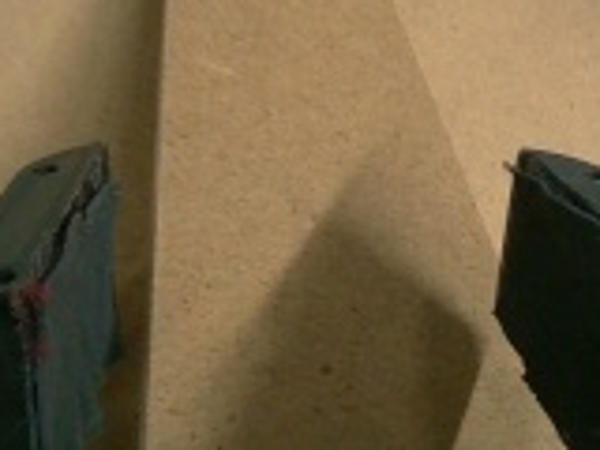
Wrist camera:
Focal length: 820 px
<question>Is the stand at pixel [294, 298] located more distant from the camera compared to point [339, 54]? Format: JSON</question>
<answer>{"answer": false}</answer>
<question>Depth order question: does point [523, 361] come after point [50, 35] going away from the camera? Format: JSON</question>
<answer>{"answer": false}</answer>
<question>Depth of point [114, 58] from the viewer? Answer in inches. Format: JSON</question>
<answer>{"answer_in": 5.8}</answer>
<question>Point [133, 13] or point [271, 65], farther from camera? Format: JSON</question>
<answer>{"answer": "point [133, 13]"}</answer>
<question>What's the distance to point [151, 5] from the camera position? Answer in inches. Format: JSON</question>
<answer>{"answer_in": 6.0}</answer>
